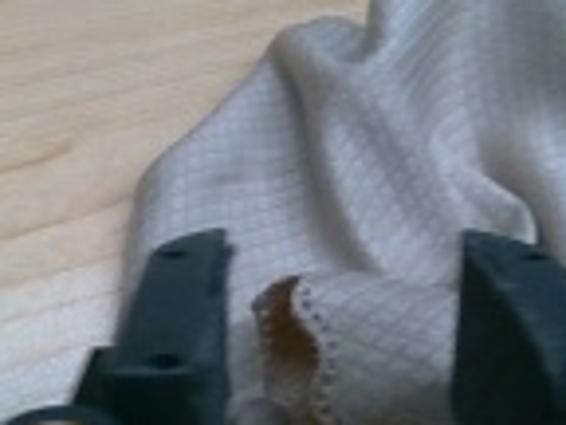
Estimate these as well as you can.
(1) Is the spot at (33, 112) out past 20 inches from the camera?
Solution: no
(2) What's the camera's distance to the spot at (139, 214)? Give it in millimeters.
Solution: It's roughly 145 millimeters from the lens.
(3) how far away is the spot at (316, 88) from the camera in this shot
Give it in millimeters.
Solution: I'd estimate 158 millimeters.
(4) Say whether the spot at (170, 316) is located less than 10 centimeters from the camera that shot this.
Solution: yes
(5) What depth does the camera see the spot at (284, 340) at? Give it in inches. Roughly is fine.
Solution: I'd estimate 4 inches.
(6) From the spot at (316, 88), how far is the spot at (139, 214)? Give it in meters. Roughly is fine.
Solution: 0.04 meters
